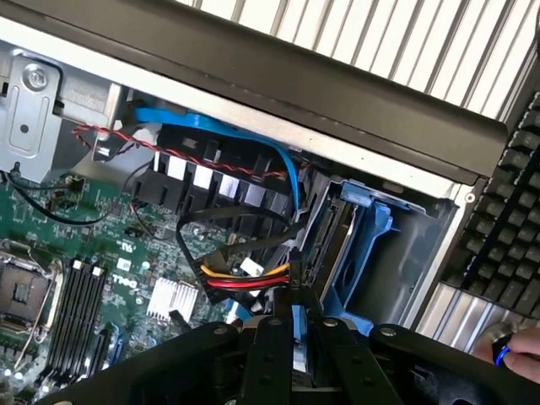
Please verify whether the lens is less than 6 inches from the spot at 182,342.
yep

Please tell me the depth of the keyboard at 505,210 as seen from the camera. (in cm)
Estimated at 31.4 centimetres.

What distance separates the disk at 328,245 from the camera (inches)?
I'd say 7.9 inches.

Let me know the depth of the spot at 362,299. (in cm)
Roughly 25.6 centimetres.

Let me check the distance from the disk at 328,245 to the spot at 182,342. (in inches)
Close to 4.8 inches.

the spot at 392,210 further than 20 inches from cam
nope

